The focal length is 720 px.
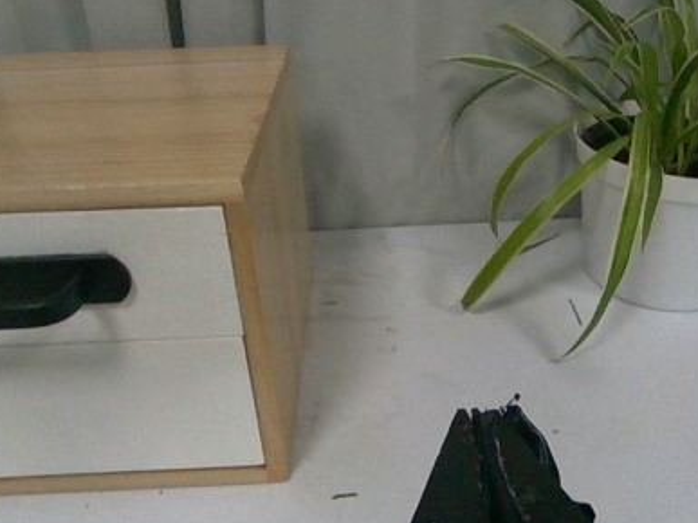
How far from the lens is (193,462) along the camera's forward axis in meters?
0.439

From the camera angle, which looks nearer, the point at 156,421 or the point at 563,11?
the point at 156,421

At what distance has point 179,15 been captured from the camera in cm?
59.5

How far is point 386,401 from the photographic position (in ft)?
1.674

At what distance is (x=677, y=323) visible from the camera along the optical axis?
0.560 metres

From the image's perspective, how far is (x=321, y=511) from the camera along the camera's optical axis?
1.409 ft

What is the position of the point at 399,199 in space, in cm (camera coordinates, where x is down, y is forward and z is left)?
(-6.1, 70.4, -5.0)

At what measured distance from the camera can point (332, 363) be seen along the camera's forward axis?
0.551 meters

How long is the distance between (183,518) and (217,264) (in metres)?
0.170

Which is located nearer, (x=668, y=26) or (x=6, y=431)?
(x=6, y=431)

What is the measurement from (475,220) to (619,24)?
0.226 meters

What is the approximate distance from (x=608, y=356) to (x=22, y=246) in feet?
1.328

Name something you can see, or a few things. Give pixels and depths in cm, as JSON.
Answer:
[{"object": "drawer", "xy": [166, 275], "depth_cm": 36.7}, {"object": "potted plant", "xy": [693, 208], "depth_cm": 50.8}, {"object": "wooden cabinet", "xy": [51, 128], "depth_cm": 41.6}]

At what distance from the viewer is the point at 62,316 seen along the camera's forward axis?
349 millimetres

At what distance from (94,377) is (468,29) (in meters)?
0.408

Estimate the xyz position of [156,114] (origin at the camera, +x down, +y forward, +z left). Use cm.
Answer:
(-8.7, 43.0, 11.3)

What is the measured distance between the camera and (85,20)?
58.0 centimetres
